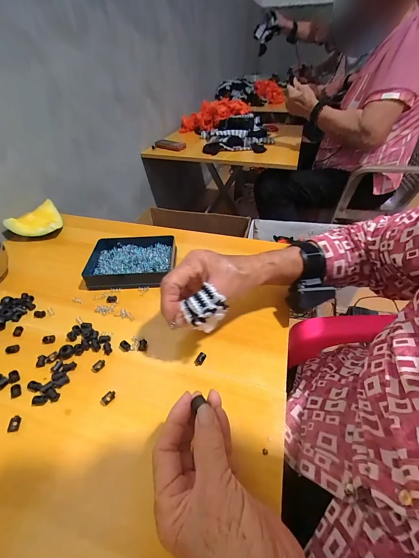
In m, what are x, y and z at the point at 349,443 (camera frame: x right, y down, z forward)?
(0.136, 0.159, 0.233)

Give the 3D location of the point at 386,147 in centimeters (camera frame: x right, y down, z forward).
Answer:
(59.6, -44.4, 81.0)

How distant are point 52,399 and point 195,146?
112.0cm

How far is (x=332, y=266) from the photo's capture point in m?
0.330

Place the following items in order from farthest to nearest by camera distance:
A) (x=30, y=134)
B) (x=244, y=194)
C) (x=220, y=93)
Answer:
(x=220, y=93), (x=244, y=194), (x=30, y=134)

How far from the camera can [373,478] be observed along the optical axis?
194mm

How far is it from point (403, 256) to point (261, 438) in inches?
9.83

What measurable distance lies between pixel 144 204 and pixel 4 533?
1.020 meters

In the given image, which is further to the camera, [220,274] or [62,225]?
[62,225]

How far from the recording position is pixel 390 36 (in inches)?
28.01

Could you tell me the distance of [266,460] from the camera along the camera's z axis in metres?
0.234

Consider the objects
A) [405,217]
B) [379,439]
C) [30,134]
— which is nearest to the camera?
[379,439]

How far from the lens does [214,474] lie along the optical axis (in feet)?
0.522

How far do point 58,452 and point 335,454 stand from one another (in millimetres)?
277

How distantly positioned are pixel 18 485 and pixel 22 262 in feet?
1.242

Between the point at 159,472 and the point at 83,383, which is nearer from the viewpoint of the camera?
the point at 159,472

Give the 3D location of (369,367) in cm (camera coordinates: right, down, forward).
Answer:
(16.2, 9.0, 24.4)

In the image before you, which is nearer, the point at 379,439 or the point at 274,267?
the point at 379,439

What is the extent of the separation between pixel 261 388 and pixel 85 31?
89.6cm

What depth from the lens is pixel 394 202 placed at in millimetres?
951

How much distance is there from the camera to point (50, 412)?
0.269 metres

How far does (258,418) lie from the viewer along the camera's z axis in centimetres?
26.1

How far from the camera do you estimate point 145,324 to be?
0.349m
